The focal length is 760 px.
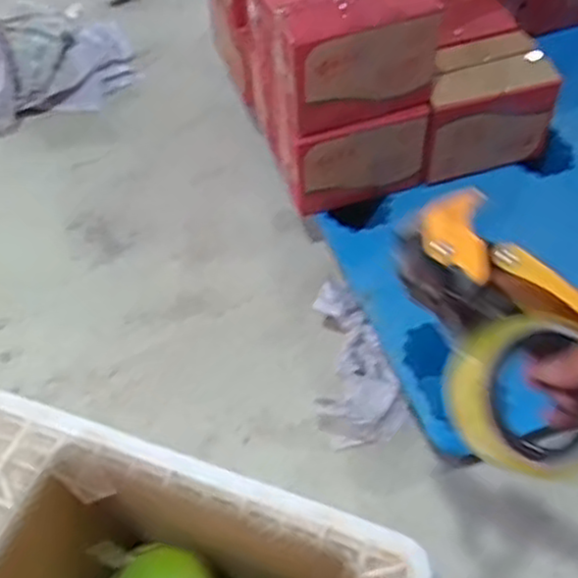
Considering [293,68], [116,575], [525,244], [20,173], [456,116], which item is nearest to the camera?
[116,575]

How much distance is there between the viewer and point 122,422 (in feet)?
4.54

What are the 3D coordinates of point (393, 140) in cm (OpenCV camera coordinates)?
(19.4, -27.6, 140.9)

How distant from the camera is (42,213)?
68.86 inches

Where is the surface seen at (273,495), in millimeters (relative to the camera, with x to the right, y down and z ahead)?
(-15, 194, 721)

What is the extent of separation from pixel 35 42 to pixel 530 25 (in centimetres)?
120.6

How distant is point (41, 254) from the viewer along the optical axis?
1670 mm

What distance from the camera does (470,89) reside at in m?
1.49

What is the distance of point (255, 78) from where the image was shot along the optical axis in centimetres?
152.0

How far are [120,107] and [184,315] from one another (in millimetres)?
690

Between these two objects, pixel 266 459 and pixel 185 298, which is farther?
pixel 185 298

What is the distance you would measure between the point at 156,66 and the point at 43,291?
0.75 m

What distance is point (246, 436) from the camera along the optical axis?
136.6cm

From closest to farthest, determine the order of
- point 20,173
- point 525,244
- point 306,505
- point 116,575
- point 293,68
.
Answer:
point 116,575 → point 306,505 → point 293,68 → point 525,244 → point 20,173

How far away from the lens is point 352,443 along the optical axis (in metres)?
1.32

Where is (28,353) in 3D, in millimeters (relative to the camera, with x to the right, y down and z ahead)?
(-506, 126, 1488)

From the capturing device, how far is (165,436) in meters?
1.38

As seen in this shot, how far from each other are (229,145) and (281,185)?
1.560 ft

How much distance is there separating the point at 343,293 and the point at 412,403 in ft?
0.79

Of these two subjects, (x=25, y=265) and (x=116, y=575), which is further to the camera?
(x=25, y=265)

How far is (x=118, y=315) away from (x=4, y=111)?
641mm

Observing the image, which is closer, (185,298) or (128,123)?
(185,298)

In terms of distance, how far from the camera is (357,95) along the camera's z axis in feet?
4.29
